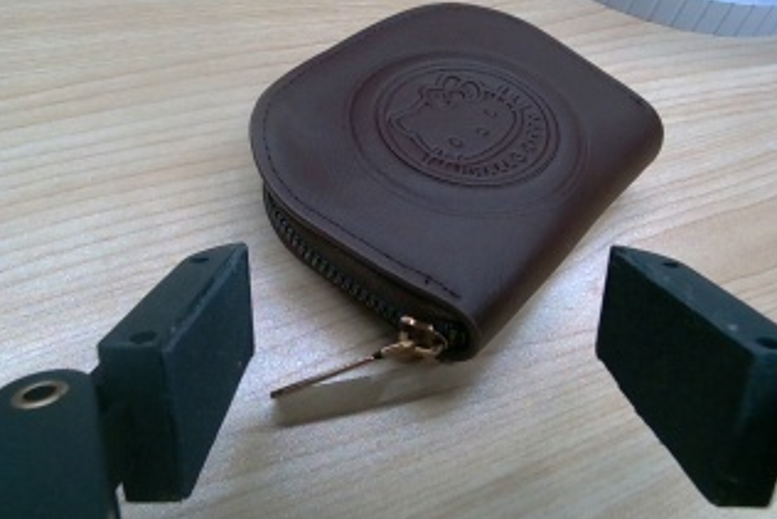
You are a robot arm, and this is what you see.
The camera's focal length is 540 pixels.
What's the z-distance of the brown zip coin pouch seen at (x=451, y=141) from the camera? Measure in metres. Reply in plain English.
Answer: The range from the camera to the brown zip coin pouch seen at (x=451, y=141) is 0.14 m.
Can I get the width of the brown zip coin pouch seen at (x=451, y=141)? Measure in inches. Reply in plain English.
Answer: Width-wise, the brown zip coin pouch seen at (x=451, y=141) comes in at 3 in.
